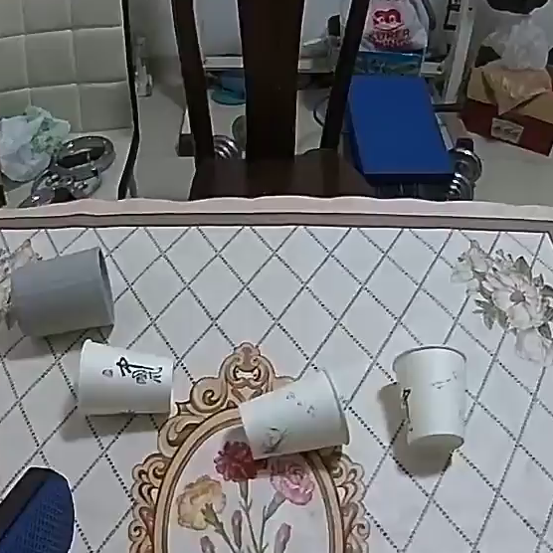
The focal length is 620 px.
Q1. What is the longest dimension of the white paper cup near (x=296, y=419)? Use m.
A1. 0.090 m

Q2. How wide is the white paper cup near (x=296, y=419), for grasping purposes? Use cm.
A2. 6.2 cm

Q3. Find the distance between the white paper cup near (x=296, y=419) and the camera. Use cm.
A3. 53.7 cm

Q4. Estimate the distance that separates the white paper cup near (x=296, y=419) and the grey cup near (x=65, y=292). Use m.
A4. 0.276 m

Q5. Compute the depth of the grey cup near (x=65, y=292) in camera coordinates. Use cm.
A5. 59.6 cm

